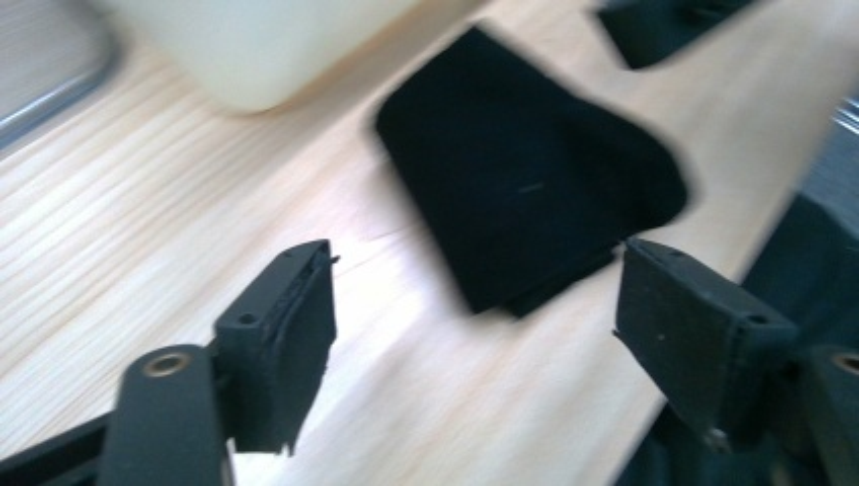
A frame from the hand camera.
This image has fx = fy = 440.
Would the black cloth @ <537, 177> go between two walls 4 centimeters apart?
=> No
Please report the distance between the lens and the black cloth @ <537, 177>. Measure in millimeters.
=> About 183 millimeters
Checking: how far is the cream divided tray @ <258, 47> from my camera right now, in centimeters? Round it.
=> About 17 centimeters
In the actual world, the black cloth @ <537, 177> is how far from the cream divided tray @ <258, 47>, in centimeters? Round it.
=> About 12 centimeters
